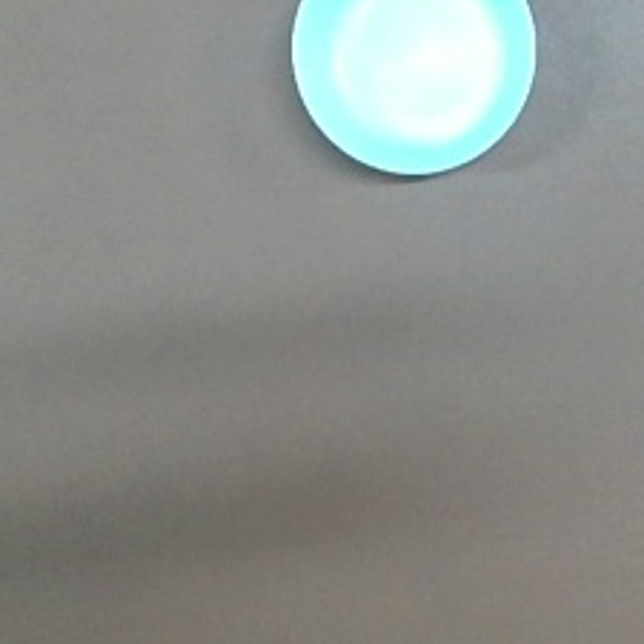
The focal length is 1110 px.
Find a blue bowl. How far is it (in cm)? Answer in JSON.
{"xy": [413, 47], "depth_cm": 58.4}
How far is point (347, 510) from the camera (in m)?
0.63
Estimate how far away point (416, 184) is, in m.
0.60
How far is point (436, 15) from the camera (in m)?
0.58
